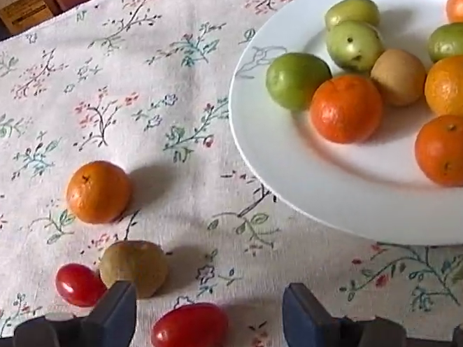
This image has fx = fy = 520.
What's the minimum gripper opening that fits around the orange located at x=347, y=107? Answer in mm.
33
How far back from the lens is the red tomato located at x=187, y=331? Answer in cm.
19.2
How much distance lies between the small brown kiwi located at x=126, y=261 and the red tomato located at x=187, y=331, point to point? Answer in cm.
4.3
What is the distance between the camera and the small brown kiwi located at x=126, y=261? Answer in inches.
8.6
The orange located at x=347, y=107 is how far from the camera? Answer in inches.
8.7
